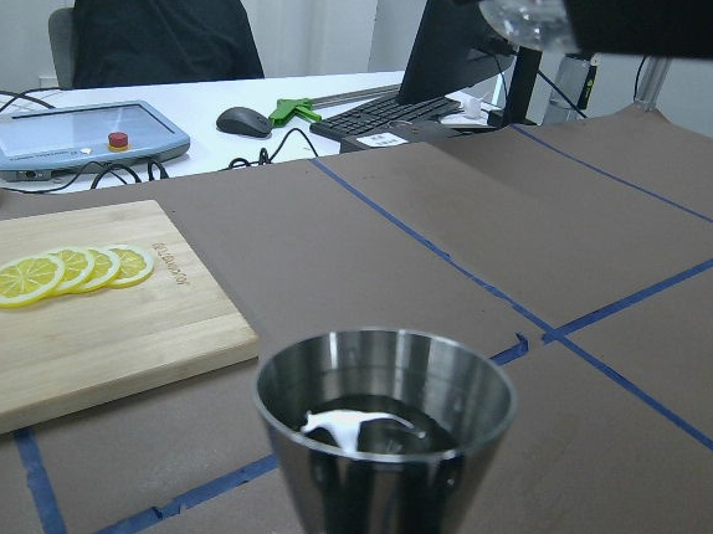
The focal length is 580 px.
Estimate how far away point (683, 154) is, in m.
0.968
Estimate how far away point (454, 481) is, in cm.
9.8
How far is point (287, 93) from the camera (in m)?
1.343
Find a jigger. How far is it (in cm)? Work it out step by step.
Position in the image: (388, 496)
Opposite edges: (271, 443), (497, 443)
Size in the image = 497 - 271 = 226 px
Real size ≈ 4.0 cm
Distance = focal length · real size / size in the image = 580 · 4.0 / 226 = 10.3 cm
